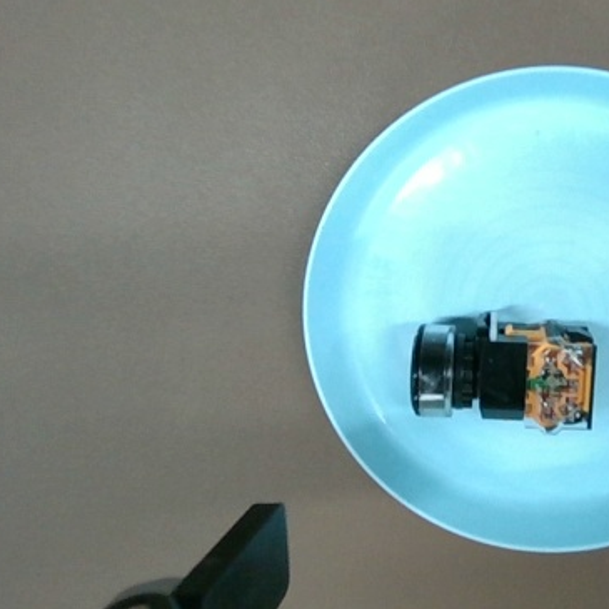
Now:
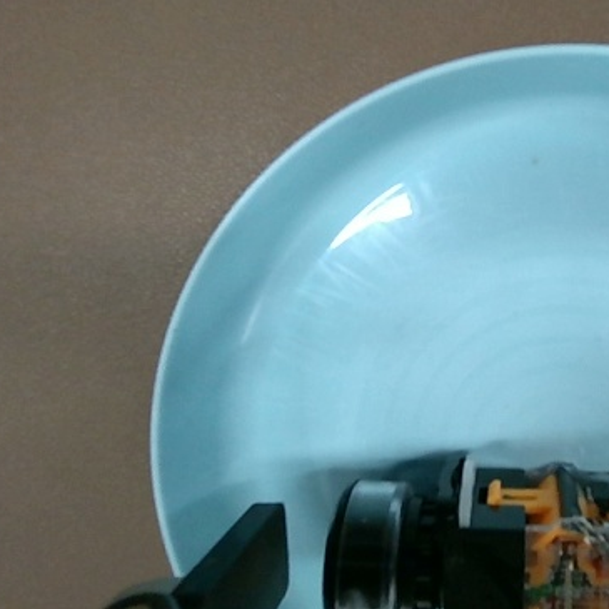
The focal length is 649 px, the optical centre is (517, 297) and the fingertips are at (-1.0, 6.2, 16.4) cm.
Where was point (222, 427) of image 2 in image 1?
[342, 296]
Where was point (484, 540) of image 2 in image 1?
[504, 348]
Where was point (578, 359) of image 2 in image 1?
[560, 254]
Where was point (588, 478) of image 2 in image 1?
[564, 328]
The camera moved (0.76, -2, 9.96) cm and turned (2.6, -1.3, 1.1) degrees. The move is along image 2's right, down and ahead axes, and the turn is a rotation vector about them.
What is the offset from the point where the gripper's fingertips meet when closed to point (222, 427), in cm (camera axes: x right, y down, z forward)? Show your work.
Match in image 1: (342, 296)
Lens distortion: small
Corrected for the turn = (342, 296) rotated by (-2.6, 1.3, -1.1) degrees = (358, 329)
Disparity in x = 358 - 222 = 136 px
Pixels from centre = 358 - 517 = -159 px
Depth = (focal length * move right - pixels from centre * move ahead) / disparity = (649 * 0.76 - (-159) * 9.96) / 136 = (493.24 - (-1583.64)) / 136 = 2076.88 / 136 = 15.3 cm
Right of the camera = (x - centre x) * depth / focal length = (222 - 517) * 15.3 / 649 = -7.0 cm
Down from the camera = (y - centre y) * depth / focal length = (427 - 297) * 15.3 / 649 = 3.1 cm
Offset = (right, down, depth) - fingertips = (-7.0, 3.1, 15.3) - (-1.0, 6.2, 16.4) = (-6.0, -3.1, -1.1) cm
Between the fingers? no
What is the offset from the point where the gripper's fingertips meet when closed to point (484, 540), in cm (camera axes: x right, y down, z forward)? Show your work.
Match in image 1: (504, 348)
Lens distortion: small
Corrected for the turn = (504, 348) rotated by (-2.6, 1.3, -1.1) degrees = (520, 378)
Disparity in y = 378 - 540 = -162 px
Pixels from centre = 378 - 297 = 81 px
Depth = (focal length * move down - pixels from centre * move ahead) / disparity = (649 * (-2) - 81 * 9.96) / (-162) = (-1298 - 806.76) / (-162) = -2104.76 / (-162) = 13.0 cm
Right of the camera = (x - centre x) * depth / focal length = (484 - 517) * 13.0 / 649 = -0.7 cm
Down from the camera = (y - centre y) * depth / focal length = (540 - 297) * 13.0 / 649 = 4.9 cm
Offset = (right, down, depth) - fingertips = (-0.7, 4.9, 13.0) - (-1.0, 6.2, 16.4) = (0.3, -1.3, -3.4) cm
Between the fingers? maybe
